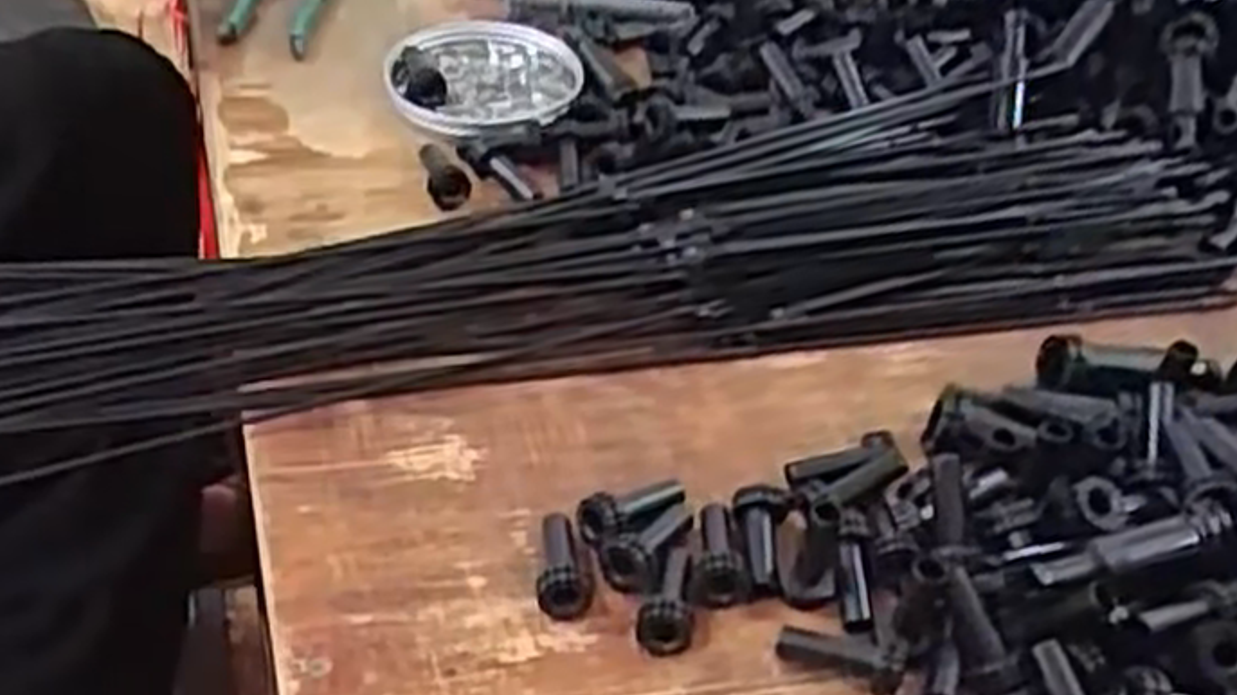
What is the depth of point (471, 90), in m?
0.661
